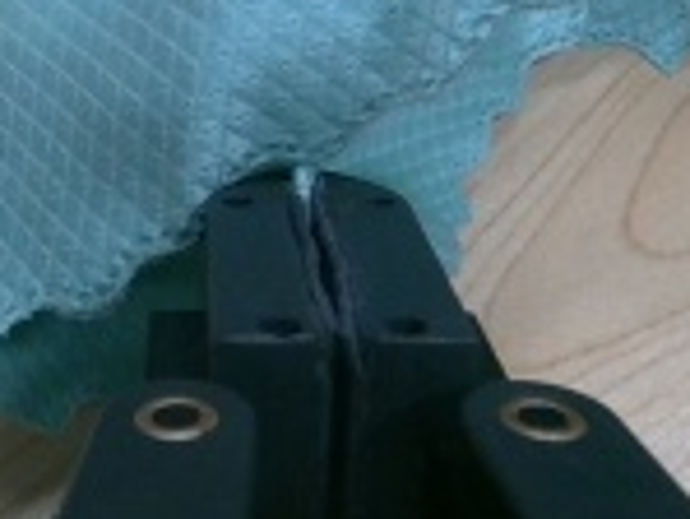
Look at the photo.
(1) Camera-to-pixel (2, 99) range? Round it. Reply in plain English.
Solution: Pixel (2, 99) lies at roughly 9 cm from the camera.
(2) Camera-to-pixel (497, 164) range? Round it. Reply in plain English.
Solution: Pixel (497, 164) lies at roughly 15 cm from the camera.
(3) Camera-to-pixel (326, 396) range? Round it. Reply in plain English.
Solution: Pixel (326, 396) lies at roughly 8 cm from the camera.
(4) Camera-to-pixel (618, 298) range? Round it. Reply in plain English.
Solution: Pixel (618, 298) lies at roughly 15 cm from the camera.
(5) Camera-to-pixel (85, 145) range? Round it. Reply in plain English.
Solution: Pixel (85, 145) lies at roughly 9 cm from the camera.
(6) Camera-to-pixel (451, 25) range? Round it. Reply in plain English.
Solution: Pixel (451, 25) lies at roughly 9 cm from the camera.
